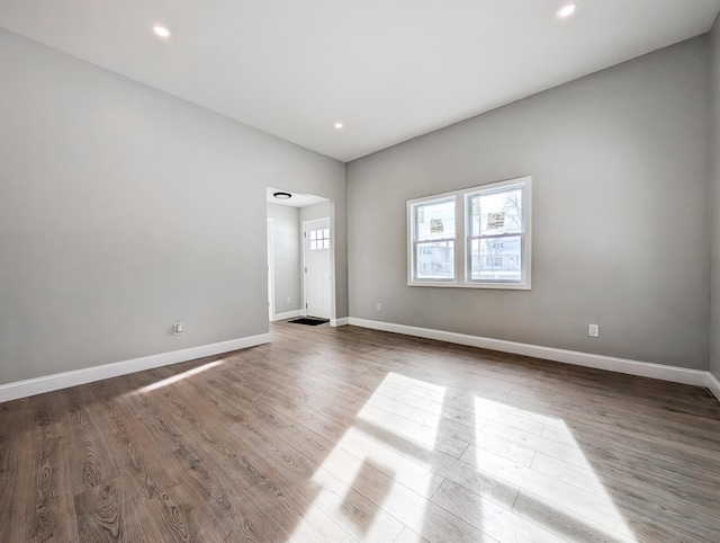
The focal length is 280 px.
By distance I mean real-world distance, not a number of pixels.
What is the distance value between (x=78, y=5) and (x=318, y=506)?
3.82 metres

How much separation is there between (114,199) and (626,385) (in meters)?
5.35

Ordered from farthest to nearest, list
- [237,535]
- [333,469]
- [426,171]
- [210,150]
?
1. [426,171]
2. [210,150]
3. [333,469]
4. [237,535]

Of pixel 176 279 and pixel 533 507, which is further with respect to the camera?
pixel 176 279

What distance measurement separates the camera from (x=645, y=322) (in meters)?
2.81

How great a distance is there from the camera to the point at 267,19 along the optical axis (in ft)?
7.59

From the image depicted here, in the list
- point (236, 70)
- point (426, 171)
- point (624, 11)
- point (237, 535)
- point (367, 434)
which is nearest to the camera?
point (237, 535)

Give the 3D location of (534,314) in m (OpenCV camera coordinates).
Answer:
(2.13, 0.53, 3.44)

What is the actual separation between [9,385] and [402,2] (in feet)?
14.9

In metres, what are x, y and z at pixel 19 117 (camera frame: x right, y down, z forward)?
(-3.00, -1.35, 2.49)

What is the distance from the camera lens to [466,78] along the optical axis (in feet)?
10.1

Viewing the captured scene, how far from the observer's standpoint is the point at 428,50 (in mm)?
2656

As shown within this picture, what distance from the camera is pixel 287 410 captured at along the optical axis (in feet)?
7.39

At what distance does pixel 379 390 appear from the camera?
2586mm

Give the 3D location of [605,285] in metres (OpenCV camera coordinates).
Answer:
(2.61, 0.15, 3.00)

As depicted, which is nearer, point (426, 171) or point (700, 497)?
point (700, 497)

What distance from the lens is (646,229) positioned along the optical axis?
9.14 ft

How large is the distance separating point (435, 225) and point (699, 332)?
9.66ft

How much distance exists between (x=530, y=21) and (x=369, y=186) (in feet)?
10.4

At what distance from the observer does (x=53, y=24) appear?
2.36m

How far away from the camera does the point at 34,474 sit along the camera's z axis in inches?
61.3

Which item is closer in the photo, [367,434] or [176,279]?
[367,434]

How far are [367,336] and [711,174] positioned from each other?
4131 mm
